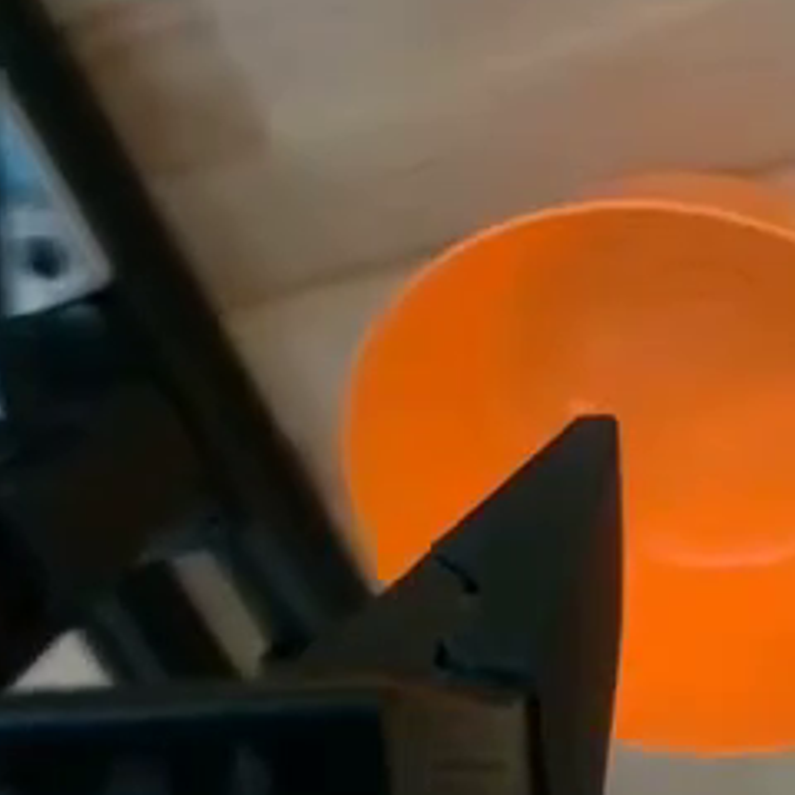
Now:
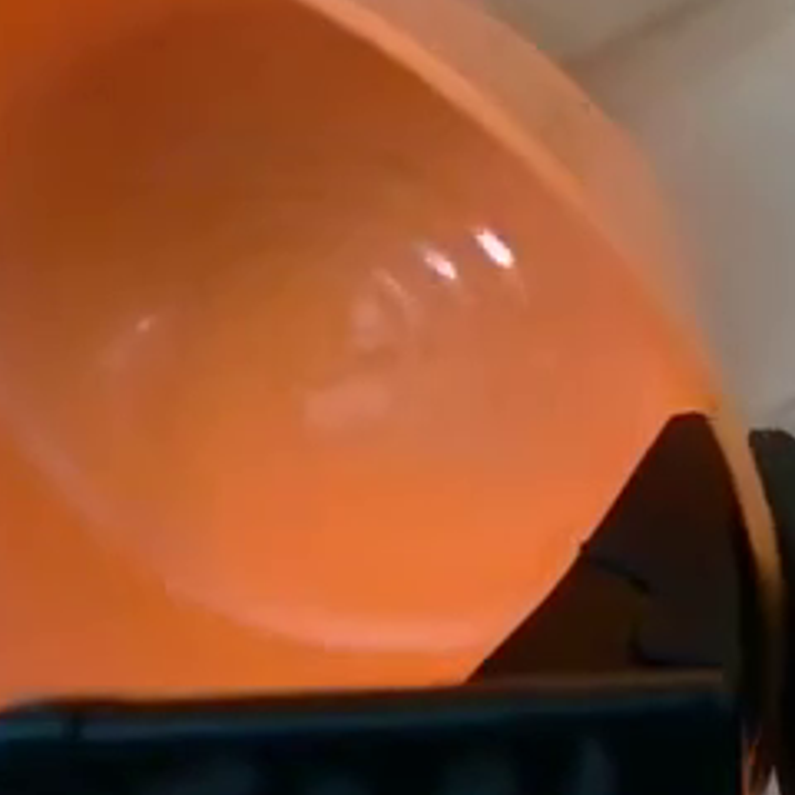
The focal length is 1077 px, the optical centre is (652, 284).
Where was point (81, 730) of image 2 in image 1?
on the gripper
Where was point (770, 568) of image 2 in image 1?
on the gripper
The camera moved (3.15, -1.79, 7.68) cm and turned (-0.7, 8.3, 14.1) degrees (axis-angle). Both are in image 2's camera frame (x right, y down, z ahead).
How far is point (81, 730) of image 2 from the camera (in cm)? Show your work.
In image 1: it moves with the camera, so can't triangulate
Estimated depth ~ 3.5 cm
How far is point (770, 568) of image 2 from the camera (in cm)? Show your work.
In image 1: it moves with the camera, so can't triangulate
Estimated depth ~ 8.3 cm
